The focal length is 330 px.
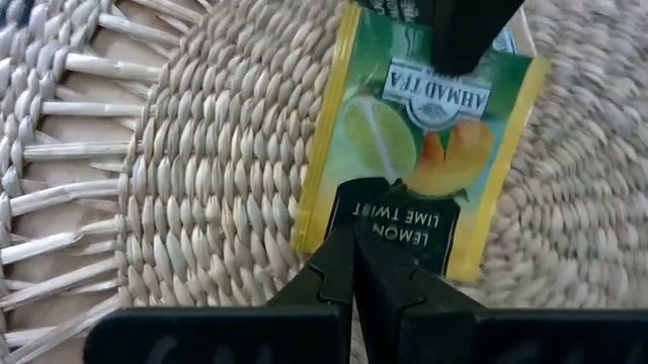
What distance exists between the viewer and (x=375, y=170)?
0.383 feet

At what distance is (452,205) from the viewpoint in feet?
0.386

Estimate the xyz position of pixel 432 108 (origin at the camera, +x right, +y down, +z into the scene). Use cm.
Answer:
(3.7, -2.7, 11.5)

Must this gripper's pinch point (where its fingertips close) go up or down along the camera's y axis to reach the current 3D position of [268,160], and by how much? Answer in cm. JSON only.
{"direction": "up", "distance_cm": 2.8}

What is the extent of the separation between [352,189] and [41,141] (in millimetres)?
110

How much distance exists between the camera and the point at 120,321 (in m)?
0.033

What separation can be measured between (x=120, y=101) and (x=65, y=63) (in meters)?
0.023

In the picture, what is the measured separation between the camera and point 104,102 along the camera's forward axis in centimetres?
11.8

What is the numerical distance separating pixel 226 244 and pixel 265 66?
68mm

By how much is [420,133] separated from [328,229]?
47mm

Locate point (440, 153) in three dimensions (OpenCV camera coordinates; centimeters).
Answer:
(4.1, -1.1, 11.6)

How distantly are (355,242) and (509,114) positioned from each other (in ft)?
0.246

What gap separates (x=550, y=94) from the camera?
131mm

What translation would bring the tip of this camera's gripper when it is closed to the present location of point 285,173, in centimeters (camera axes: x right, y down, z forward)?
(-2.5, -2.3, 1.1)

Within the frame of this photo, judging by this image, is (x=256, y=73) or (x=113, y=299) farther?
(x=256, y=73)

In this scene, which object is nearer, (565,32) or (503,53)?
(503,53)

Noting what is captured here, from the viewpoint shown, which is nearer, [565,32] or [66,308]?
[66,308]

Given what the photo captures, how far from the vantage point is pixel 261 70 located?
0.407ft

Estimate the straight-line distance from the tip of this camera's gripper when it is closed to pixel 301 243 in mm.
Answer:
20

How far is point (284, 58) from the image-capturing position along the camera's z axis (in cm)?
12.5

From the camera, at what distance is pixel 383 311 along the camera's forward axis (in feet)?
0.224

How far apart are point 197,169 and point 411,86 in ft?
0.267

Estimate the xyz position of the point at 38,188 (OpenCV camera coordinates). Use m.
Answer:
(-0.099, 0.001, 0.111)

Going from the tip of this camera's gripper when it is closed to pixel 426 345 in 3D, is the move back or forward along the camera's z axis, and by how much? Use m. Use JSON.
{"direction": "back", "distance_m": 0.060}

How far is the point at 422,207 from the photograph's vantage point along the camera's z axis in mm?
117
